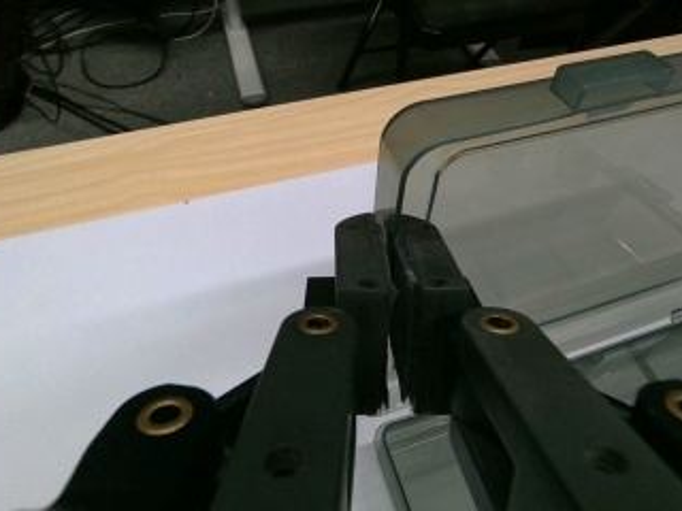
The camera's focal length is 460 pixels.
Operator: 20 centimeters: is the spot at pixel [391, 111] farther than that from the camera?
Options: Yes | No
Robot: Yes
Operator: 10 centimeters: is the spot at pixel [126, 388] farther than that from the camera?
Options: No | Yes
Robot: Yes
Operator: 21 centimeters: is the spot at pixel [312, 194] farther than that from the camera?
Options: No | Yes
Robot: Yes
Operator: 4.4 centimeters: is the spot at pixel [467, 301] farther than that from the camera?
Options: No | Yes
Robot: Yes
